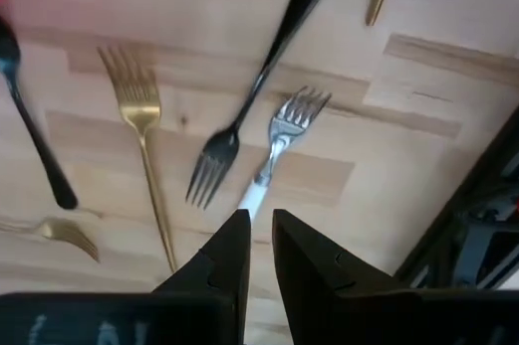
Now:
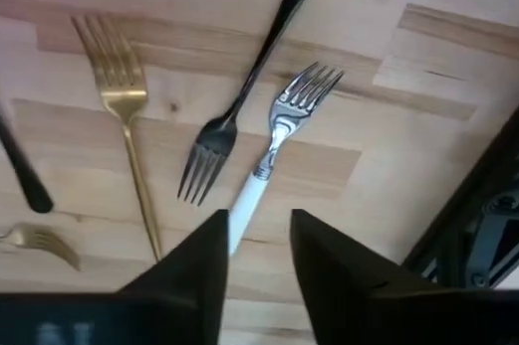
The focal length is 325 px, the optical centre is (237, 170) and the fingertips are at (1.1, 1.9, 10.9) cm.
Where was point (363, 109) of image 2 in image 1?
[356, 125]
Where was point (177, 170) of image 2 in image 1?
[186, 176]
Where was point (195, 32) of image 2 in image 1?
[203, 57]
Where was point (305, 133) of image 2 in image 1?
[301, 146]
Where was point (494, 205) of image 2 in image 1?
[475, 215]
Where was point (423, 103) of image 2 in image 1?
[411, 121]
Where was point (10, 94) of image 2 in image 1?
[45, 107]
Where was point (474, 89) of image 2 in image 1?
[459, 109]
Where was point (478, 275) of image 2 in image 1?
[465, 282]
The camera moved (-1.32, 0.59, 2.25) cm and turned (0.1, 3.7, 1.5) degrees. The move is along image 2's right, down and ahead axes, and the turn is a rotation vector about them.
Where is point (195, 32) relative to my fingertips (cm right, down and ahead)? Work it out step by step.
In image 1: (203, 57)
Lens distortion: small
With the camera's turn undone = (203, 57) rotated by (-0.1, -3.7, -1.5) degrees = (179, 58)
Disparity in y = 58 − 32 = 26 px
Pixels from centre = 58 − 170 = -112 px
Depth = (focal length × move down − pixels from centre × move ahead) ÷ disparity = (325 × 0.59 − (-112) × 2.25) ÷ 26 = (191.75 − (-252)) ÷ 26 = 443.75 ÷ 26 = 17.1 cm
Right of the camera = (x − centre x) × depth ÷ focal length = (195 − 237) × 17.1 ÷ 325 = -2.2 cm
Down from the camera = (y − centre y) × depth ÷ focal length = (32 − 170) × 17.1 ÷ 325 = -7.3 cm
From the fingertips = (right, down, depth) − fingertips = (-2.2, -7.3, 17.1) − (1.1, 1.9, 10.9) = (-3.3, -9.2, 6.2) cm
Would closing now pinch that exact spot? no
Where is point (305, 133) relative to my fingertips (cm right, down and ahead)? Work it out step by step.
In image 1: (301, 146)
Lens distortion: small
With the camera's turn undone = (301, 146) rotated by (-0.1, -3.7, -1.5) degrees = (279, 145)
Disparity in x = 279 − 305 = -26 px
Pixels from centre = 279 − 237 = 42 px
Depth = (focal length × move right − pixels from centre × move ahead) ÷ disparity = (325 × (-1.32) − 42 × 2.25) ÷ (-26) = (-429 − 94.5) ÷ (-26) = -523.5 ÷ (-26) = 20.1 cm
Right of the camera = (x − centre x) × depth ÷ focal length = (305 − 237) × 20.1 ÷ 325 = 4.2 cm
Down from the camera = (y − centre y) × depth ÷ focal length = (133 − 170) × 20.1 ÷ 325 = -2.3 cm
From the fingertips = (right, down, depth) − fingertips = (4.2, -2.3, 20.1) − (1.1, 1.9, 10.9) = (3.1, -4.2, 9.2) cm
Would closing now pinch that exact spot? no
